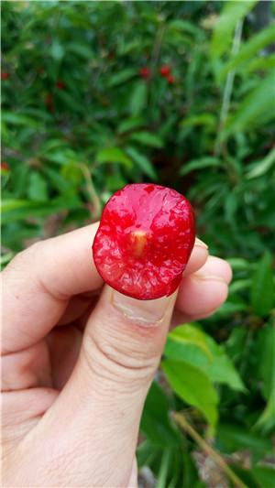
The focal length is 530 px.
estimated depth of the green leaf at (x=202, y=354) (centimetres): 21.5
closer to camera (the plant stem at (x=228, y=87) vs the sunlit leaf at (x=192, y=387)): sunlit leaf
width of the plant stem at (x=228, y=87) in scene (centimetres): 0.4
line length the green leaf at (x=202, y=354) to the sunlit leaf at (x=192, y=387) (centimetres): 1.4
